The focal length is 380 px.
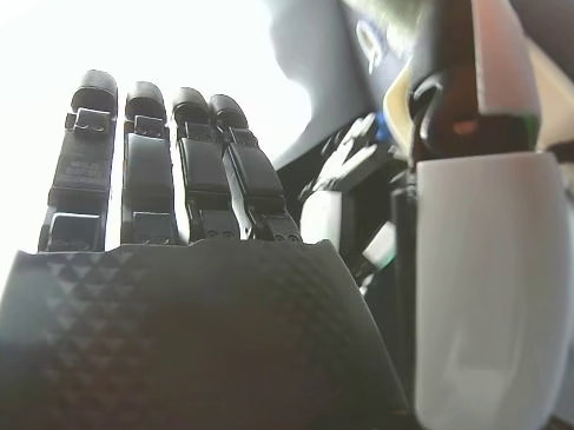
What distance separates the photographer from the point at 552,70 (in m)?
0.184

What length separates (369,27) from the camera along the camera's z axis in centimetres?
36.0

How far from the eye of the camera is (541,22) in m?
0.178

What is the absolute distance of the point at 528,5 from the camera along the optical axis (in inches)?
7.05
